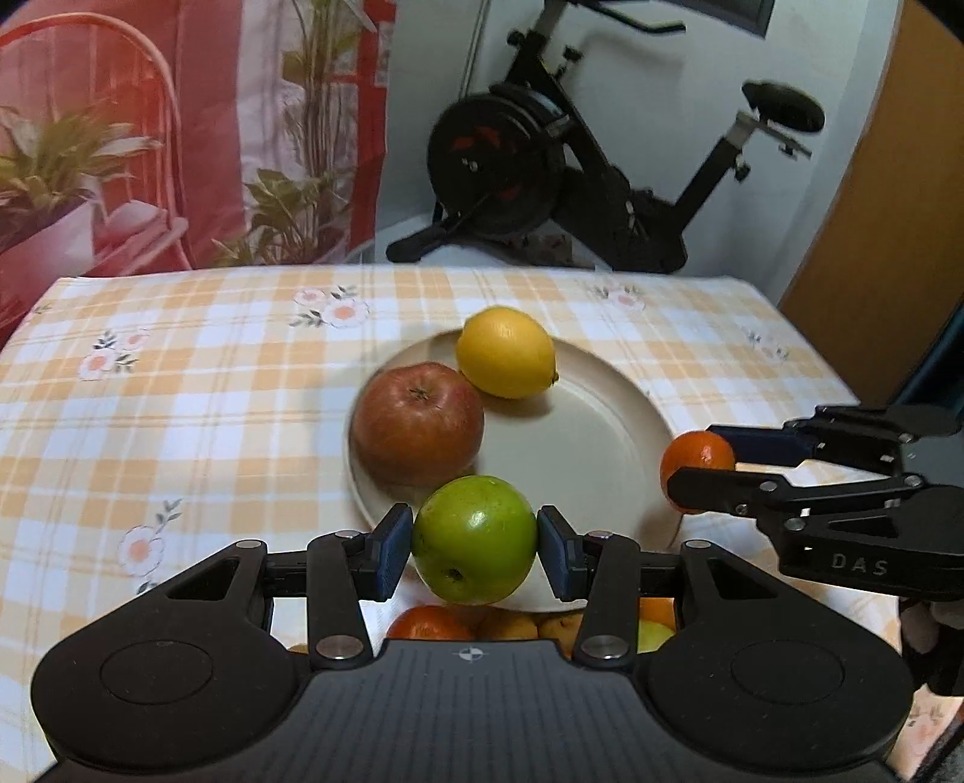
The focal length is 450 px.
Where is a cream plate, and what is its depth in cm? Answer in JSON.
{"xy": [578, 457], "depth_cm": 27.2}
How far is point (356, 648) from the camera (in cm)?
6.1
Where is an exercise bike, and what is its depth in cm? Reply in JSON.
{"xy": [542, 163], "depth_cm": 109.6}
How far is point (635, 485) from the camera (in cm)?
25.9
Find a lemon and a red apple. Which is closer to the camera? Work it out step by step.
Lemon: at (505, 351), depth: about 26.4 cm
Red apple: at (417, 423), depth: about 20.6 cm
Comparison: 20.6 < 26.4
Closer: red apple
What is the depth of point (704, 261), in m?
1.243
